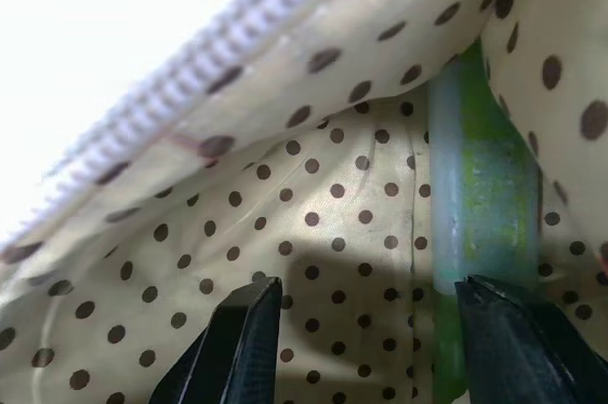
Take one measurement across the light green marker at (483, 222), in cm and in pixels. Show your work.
True size ≈ 2.6 cm
Endpoints: (432, 224), (539, 221)
Apparent size = √((539 - 432)² + (224 - 221)²) = 107 px
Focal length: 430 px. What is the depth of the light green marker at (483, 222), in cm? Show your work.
Distance from the camera = focal length · true size / apparent size = 430 · 2.6 / 107 = 10.4 cm
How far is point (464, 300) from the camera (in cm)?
8.9
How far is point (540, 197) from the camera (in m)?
0.11
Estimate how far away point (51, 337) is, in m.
0.09
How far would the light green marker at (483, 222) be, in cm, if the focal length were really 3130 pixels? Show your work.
Distance from the camera = focal length · true size / apparent size = 3130 · 2.6 / 107 = 76.1 cm
